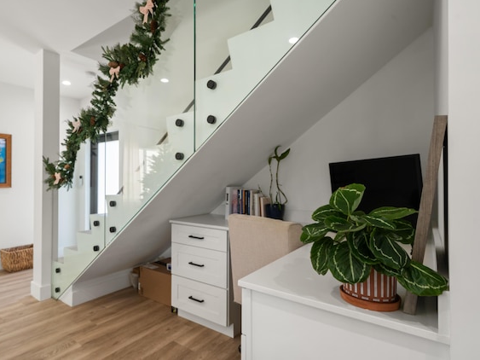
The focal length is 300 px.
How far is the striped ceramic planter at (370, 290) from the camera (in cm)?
91.2
